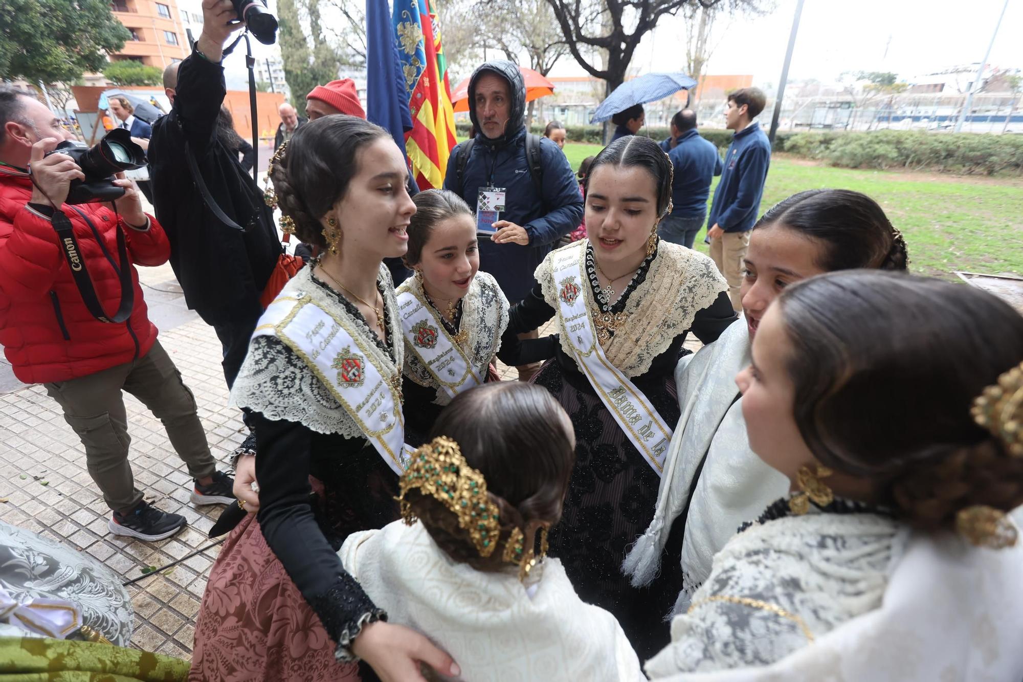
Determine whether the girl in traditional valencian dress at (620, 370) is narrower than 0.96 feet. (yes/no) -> No.
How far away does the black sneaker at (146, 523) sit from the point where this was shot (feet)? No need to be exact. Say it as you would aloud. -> Six feet.
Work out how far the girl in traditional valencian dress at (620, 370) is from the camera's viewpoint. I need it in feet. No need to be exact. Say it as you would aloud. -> Five feet.
